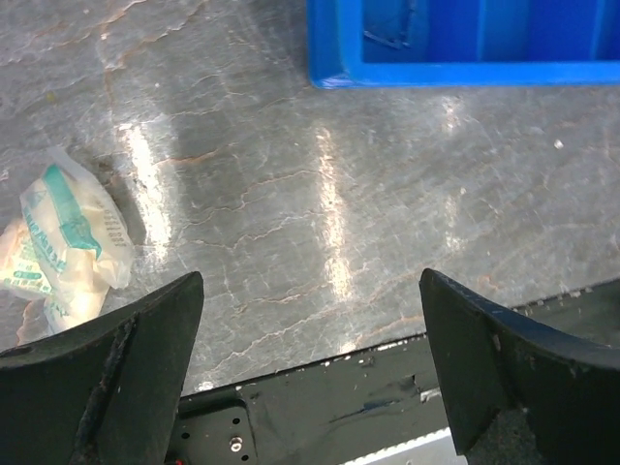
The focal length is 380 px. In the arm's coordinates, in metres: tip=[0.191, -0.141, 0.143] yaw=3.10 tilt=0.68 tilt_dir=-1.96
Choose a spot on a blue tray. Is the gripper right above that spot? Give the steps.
Blue tray: pixel (563, 36)
Spot straight below the gripper: (264, 216)
Error right in the image ≈ 0.202 m
Error up in the image ≈ 0.124 m
Image right, in the arm's axes = (cos(yaw), sin(yaw)) = (cos(3.10), sin(3.10)) = (-0.999, 0.042)
Image up, in the arm's axes = (-sin(yaw), cos(yaw)) = (-0.042, -0.999)
Move = error right * image right + error up * image up = 0.202 * (-0.999, 0.042) + 0.124 * (-0.042, -0.999) = (-0.207, -0.115) m
Goal = tip + move = (0.191, -0.141) + (-0.207, -0.115) = (-0.016, -0.256) m
Distance to move = sqrt((-0.207)^2 + (-0.115)^2) = 0.237 m
Lined up (within 0.02 m)? 0.237 >= 0.02, so no
